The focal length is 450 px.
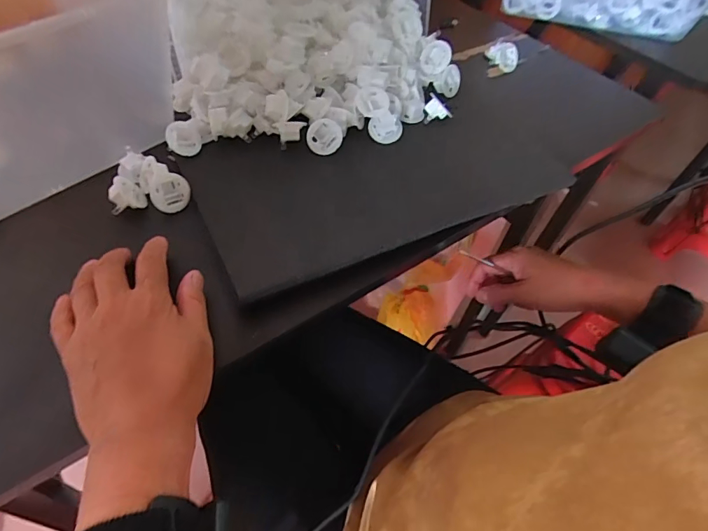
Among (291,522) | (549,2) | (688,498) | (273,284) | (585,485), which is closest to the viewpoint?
(688,498)

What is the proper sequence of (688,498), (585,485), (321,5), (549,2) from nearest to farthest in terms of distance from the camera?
(688,498) → (585,485) → (321,5) → (549,2)

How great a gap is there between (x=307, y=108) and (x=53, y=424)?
33.5 cm

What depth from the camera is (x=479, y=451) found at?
0.297 m

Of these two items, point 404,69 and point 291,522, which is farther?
point 404,69

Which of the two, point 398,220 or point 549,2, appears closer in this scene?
point 398,220

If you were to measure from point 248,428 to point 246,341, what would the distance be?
10.54 inches

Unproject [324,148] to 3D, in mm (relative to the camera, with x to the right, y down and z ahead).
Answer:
(-29, -113, 427)

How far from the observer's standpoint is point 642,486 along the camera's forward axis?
0.599 feet

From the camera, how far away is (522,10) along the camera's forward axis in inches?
26.99

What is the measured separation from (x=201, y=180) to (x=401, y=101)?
221 mm

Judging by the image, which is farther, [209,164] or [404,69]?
[404,69]

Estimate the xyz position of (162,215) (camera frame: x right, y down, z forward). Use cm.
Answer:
(-16.5, -4.3, 37.3)

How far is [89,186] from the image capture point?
0.380 m

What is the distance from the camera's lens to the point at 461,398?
1.491 feet

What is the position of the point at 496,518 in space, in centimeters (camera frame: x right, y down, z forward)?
(7.1, 12.7, 23.0)

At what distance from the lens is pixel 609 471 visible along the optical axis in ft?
0.669

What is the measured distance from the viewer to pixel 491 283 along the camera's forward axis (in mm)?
522

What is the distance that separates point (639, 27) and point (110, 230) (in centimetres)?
74.1

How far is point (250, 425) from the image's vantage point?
53.0 cm

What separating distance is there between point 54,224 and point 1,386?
0.140 meters

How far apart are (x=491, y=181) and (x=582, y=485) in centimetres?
29.0

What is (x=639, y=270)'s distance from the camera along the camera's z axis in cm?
156.0
